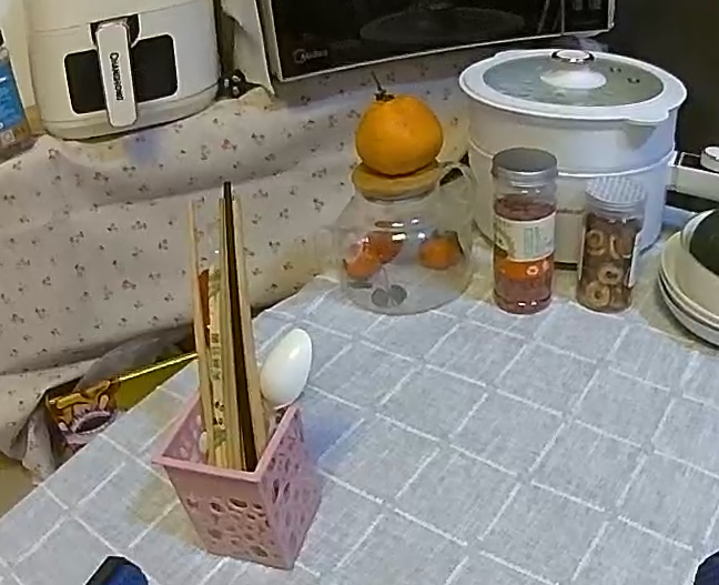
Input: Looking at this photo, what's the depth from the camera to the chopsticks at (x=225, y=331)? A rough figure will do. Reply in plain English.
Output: Somewhere near 0.43 meters.
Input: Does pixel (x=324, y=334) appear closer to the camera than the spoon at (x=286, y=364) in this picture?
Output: No
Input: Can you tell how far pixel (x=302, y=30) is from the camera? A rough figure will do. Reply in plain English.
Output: It's 0.72 meters away.
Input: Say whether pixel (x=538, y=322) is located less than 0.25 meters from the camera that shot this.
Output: No
